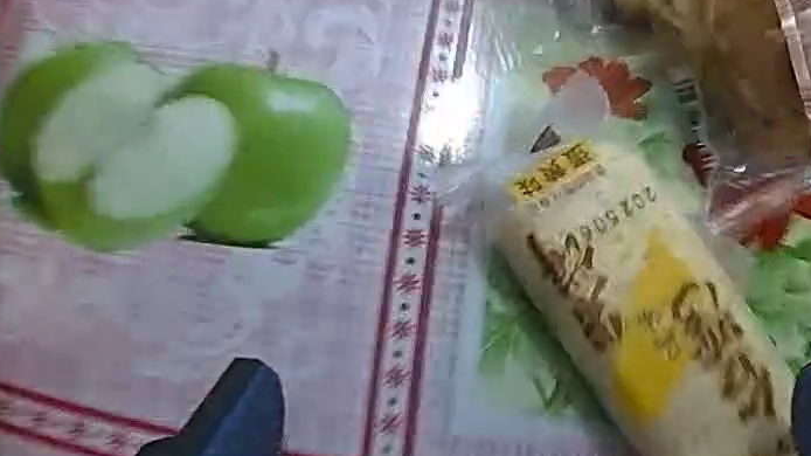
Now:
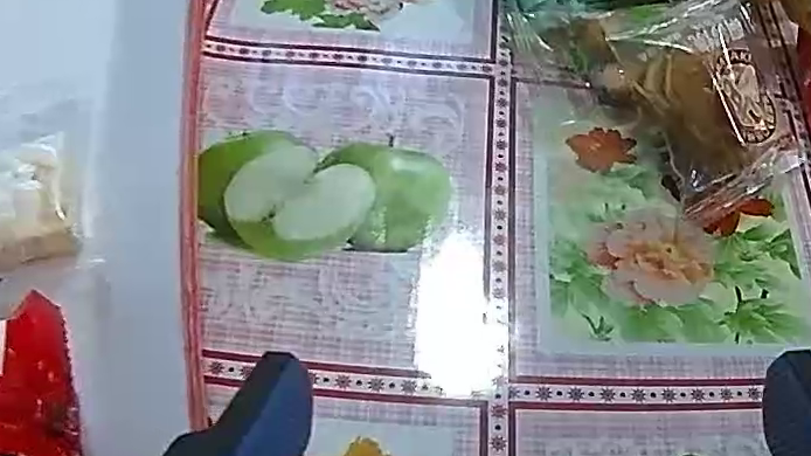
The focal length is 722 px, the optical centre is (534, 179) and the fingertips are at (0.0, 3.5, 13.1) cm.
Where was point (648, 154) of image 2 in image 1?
[667, 108]
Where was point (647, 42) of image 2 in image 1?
out of view
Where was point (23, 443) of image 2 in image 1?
out of view
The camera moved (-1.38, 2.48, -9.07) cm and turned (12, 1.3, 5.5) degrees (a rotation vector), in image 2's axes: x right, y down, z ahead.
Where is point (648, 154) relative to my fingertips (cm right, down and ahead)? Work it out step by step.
Same point in image 1: (667, 108)
Lens distortion: small
With the camera's turn undone = (667, 108) rotated by (-12, -1.3, -5.5) degrees = (650, 248)
Disparity in y = 248 − 154 = 94 px
Pixels from centre = 248 − 179 = 69 px
Depth = (focal length × move down − pixels from centre × move ahead) / disparity = (722 × 2.48 − 69 × (-9.07)) / 94 = (1790.56 − (-625.83)) / 94 = 2416.39 / 94 = 25.7 cm
Right of the camera = (x − centre x) × depth / focal length = (648 − 534) × 25.7 / 722 = 4.1 cm
Down from the camera = (y − centre y) × depth / focal length = (154 − 179) × 25.7 / 722 = -0.9 cm
From the fingertips = (right, down, depth) − fingertips = (4.1, -0.9, 25.7) − (0.0, 3.5, 13.1) = (4.1, -4.4, 12.6) cm
Would the fingertips close on that exact spot? no
